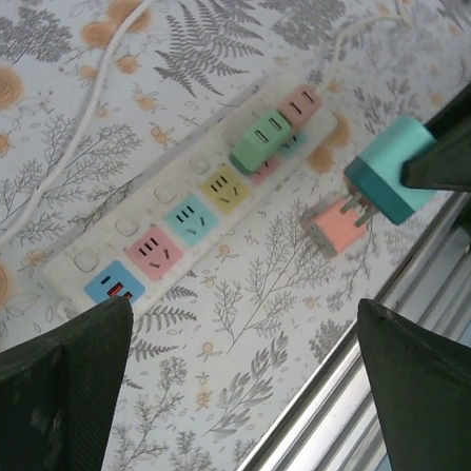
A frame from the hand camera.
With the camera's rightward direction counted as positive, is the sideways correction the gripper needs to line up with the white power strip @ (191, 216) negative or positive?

negative

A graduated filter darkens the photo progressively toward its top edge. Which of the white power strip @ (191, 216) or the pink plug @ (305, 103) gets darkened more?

the pink plug

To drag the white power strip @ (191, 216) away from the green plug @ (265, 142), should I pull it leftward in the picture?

yes

